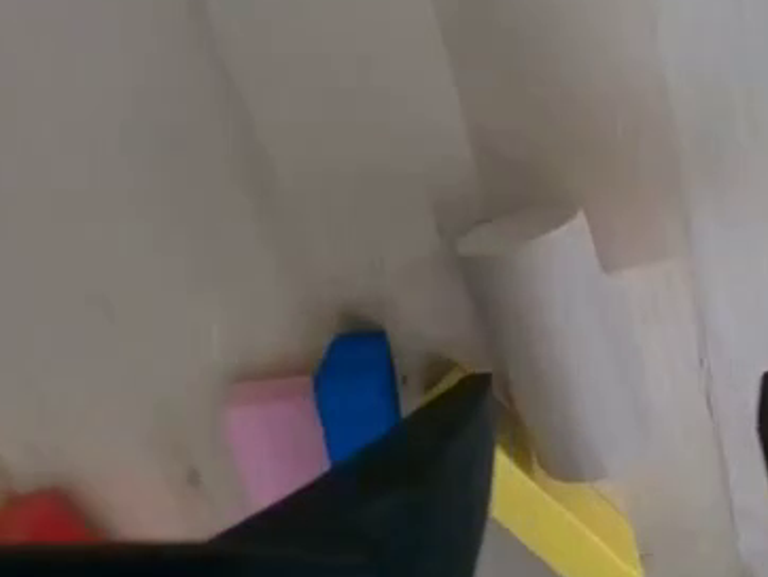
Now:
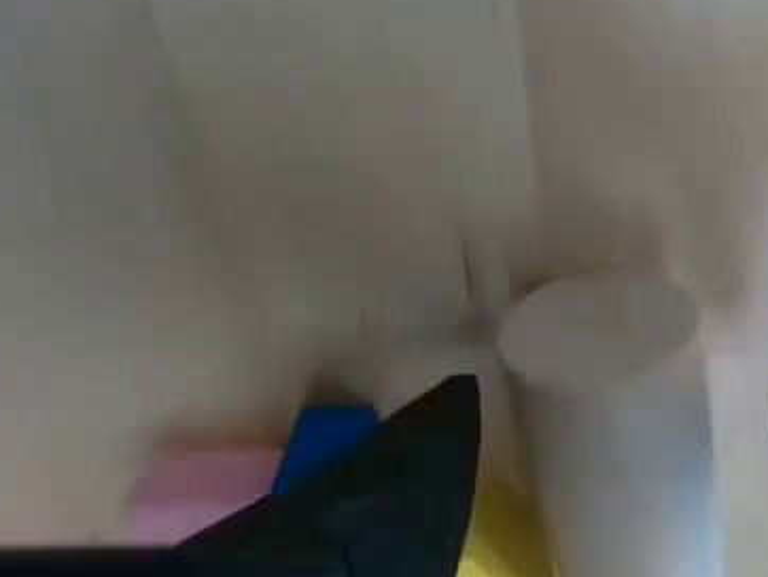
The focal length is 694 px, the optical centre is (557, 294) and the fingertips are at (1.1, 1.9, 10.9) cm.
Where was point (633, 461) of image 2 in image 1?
[561, 324]
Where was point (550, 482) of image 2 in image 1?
[504, 341]
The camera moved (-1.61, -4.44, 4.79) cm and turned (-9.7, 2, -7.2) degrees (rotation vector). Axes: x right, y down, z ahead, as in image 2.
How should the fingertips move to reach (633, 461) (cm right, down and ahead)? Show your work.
Same point in image 1: (561, 324)
Lens distortion: small
With the camera's turn undone = (561, 324) rotated by (9.7, -2, 7.2) degrees = (540, 205)
Shift in y = 205 − 461 = -256 px
Pixels from centre = 205 − 294 = -89 px
Depth = (focal length × move down − pixels from centre × move ahead) / shift = (694 × (-4.44) − (-89) × 4.79) / (-256) = (-3081.36 − (-426.31)) / (-256) = -2655.05 / (-256) = 10.4 cm
Right of the camera = (x − centre x) × depth / focal length = (633 − 557) × 10.4 / 694 = 1.1 cm
Down from the camera = (y − centre y) × depth / focal length = (461 − 294) × 10.4 / 694 = 2.5 cm
From the fingertips = (right, down, depth) − fingertips = (1.1, 2.5, 10.4) − (1.1, 1.9, 10.9) = (0.0, 0.6, -0.5) cm
Between the fingers? yes
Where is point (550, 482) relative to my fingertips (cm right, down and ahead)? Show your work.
Same point in image 1: (504, 341)
Lens distortion: small
With the camera's turn undone = (504, 341) rotated by (9.7, -2, 7.2) degrees = (481, 215)
Shift in y = 215 − 482 = -267 px
Pixels from centre = 215 − 294 = -79 px
Depth = (focal length × move down − pixels from centre × move ahead) / shift = (694 × (-4.44) − (-79) × 4.79) / (-267) = (-3081.36 − (-378.41)) / (-267) = -2702.95 / (-267) = 10.1 cm
Right of the camera = (x − centre x) × depth / focal length = (550 − 557) × 10.1 / 694 = -0.1 cm
Down from the camera = (y − centre y) × depth / focal length = (482 − 294) × 10.1 / 694 = 2.7 cm
From the fingertips = (right, down, depth) − fingertips = (-0.1, 2.7, 10.1) − (1.1, 1.9, 10.9) = (-1.2, 0.8, -0.8) cm
Between the fingers? yes
